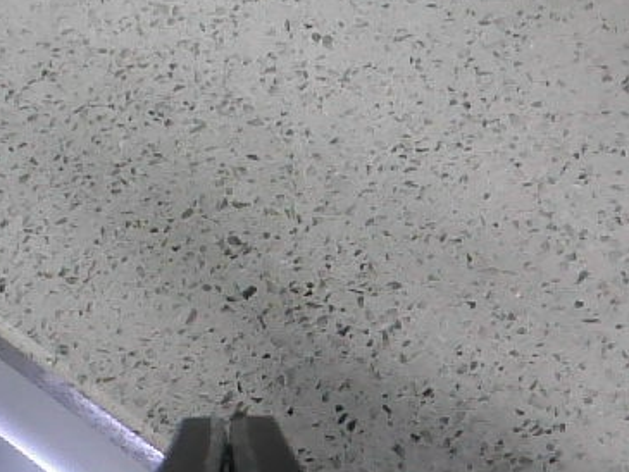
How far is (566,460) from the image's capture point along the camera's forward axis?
0.195 metres

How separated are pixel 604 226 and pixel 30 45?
160 mm

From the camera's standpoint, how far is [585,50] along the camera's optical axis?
0.827 ft

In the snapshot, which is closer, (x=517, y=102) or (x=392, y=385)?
(x=392, y=385)

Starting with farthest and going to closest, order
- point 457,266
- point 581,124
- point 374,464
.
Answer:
point 581,124 → point 457,266 → point 374,464

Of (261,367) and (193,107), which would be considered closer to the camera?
(261,367)

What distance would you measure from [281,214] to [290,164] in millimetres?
15

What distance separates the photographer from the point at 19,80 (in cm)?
22.8

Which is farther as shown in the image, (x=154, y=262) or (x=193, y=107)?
(x=193, y=107)

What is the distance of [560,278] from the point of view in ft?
0.712

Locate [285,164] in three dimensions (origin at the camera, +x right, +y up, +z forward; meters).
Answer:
(-0.008, 0.019, 0.224)

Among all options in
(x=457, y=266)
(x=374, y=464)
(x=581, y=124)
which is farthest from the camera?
(x=581, y=124)

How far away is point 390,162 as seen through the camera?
0.748 feet

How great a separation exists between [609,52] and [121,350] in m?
0.160

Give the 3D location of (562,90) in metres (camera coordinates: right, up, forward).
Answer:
(0.067, 0.040, 0.245)

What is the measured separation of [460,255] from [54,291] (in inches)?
3.97

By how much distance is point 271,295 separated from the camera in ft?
0.677

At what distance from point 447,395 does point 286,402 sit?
37mm

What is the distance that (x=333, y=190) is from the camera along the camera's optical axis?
222 mm

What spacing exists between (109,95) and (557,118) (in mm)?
121

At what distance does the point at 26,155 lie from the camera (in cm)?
21.7

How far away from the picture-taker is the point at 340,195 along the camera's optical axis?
0.222 meters

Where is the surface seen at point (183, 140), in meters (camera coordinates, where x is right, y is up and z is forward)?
(-0.035, 0.025, 0.225)
